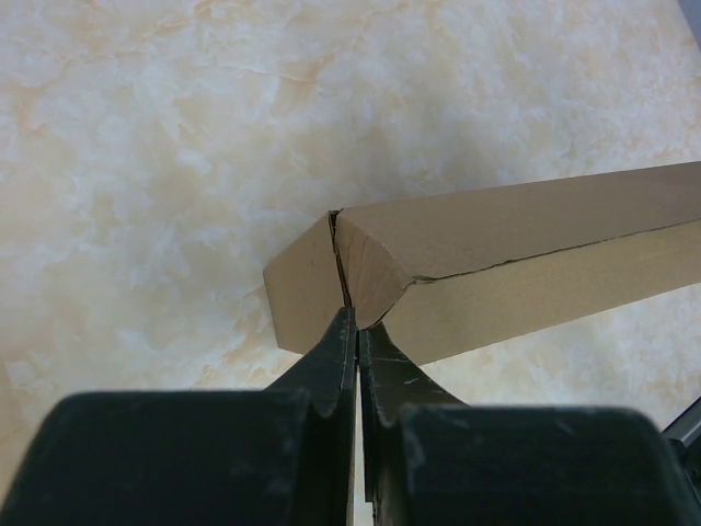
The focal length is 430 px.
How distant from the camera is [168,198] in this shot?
0.309m

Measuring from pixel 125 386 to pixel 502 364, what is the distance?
304 mm

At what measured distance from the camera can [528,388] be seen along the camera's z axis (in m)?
0.391

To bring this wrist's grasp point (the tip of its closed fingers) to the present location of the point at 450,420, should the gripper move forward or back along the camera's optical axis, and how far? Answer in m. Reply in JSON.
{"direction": "back", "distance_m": 0.116}

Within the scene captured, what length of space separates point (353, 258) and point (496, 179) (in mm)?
292

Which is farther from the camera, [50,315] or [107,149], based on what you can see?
[107,149]

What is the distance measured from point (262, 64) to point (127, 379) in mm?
261

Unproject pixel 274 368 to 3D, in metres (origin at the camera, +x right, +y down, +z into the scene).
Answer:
(-0.061, 0.078, 0.318)

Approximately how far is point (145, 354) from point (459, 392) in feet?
0.820

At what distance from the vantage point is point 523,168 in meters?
0.425

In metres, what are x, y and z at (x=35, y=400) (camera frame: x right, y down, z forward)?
(-0.202, 0.086, 0.266)

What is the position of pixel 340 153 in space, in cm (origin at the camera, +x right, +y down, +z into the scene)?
(-1.3, -9.2, 36.0)

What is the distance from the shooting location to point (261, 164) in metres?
0.336

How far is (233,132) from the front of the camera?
1.090 feet

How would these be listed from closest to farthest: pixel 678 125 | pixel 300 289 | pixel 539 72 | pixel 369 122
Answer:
pixel 300 289 → pixel 369 122 → pixel 539 72 → pixel 678 125

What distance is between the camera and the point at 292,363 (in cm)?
32.3

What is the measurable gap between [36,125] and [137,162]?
0.216 feet

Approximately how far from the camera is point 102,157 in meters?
0.298

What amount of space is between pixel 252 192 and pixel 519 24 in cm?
34.5

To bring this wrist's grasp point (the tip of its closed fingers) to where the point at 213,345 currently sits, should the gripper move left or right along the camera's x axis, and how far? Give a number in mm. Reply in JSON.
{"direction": "left", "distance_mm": 103}

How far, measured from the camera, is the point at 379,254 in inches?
5.88

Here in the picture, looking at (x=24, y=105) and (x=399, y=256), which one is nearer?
(x=399, y=256)

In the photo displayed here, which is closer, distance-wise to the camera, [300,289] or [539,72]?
[300,289]

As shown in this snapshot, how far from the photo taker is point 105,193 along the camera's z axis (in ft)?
0.971

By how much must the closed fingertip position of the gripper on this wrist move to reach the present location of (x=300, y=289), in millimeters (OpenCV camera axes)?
(-32, -5, 88)

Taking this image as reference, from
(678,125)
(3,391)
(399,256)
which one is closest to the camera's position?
(399,256)

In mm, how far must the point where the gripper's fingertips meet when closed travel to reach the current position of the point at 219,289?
192
